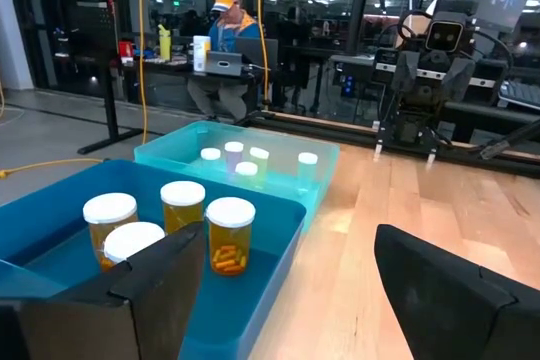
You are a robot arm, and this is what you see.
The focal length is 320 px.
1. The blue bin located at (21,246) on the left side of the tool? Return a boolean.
True
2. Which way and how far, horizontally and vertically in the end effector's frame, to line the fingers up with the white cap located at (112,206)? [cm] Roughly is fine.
It's 15 cm to the left and 7 cm down in the gripper's frame.
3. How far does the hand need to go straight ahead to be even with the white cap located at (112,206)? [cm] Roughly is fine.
Estimated 18 cm.
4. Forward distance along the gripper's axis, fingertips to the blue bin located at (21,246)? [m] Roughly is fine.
That'd be 0.18 m.
